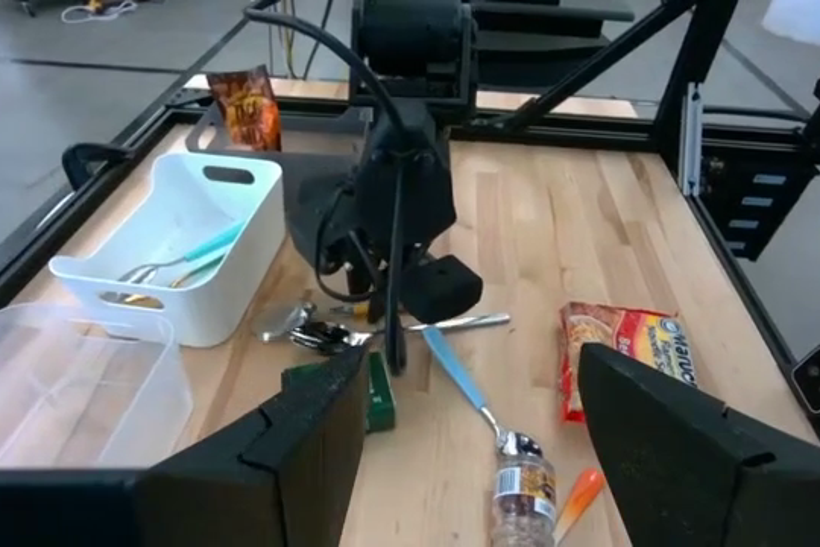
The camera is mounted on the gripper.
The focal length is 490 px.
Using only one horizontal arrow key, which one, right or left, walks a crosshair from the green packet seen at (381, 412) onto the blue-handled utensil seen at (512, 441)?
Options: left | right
right
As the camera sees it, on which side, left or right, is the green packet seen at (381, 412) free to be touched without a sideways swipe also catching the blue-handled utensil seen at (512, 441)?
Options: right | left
left
